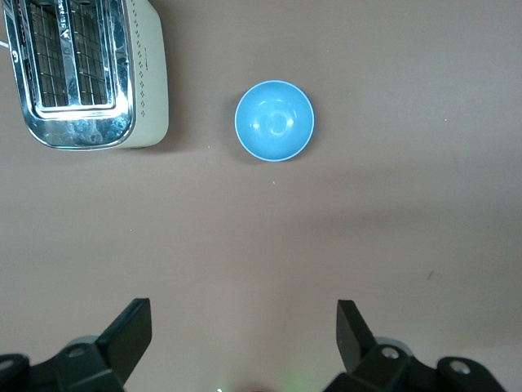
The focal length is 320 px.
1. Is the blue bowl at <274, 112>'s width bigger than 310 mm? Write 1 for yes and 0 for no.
0
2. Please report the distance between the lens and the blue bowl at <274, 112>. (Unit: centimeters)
approx. 56.9 cm
